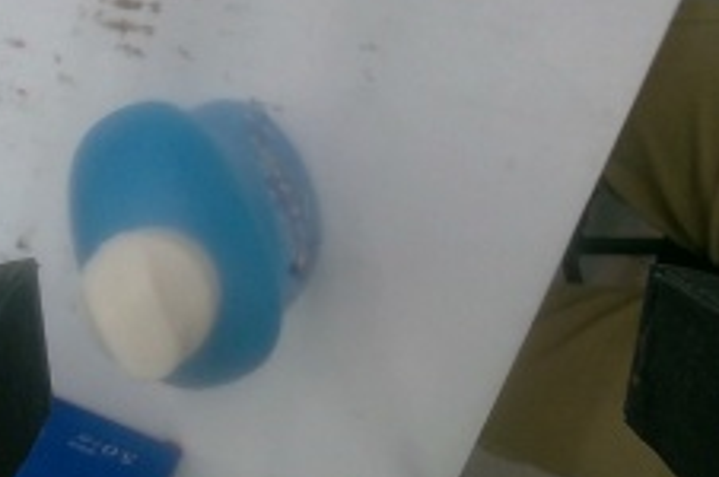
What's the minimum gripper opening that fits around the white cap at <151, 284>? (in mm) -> Approx. 31mm.
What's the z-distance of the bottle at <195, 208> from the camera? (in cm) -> Approx. 17.7cm.
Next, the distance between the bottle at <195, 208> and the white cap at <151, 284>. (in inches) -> Approx. 1.1in.
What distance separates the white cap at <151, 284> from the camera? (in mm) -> Approx. 155mm.
